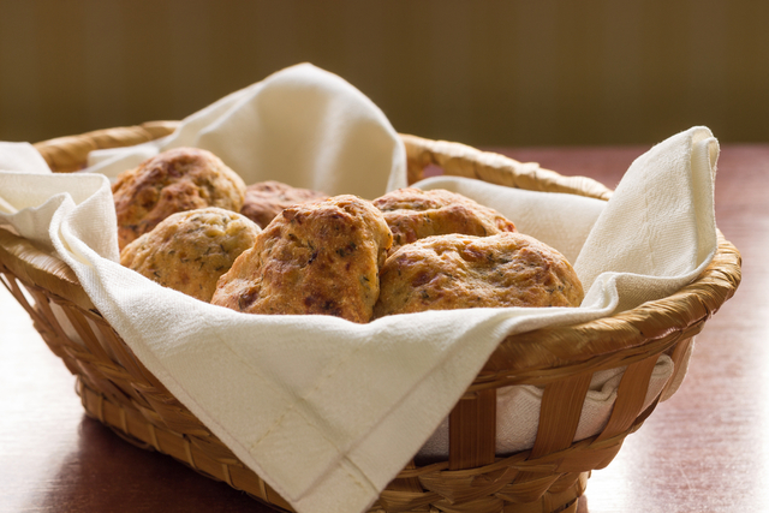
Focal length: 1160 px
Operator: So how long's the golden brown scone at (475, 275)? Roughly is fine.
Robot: 73 mm
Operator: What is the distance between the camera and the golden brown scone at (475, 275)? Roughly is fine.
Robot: 437 mm
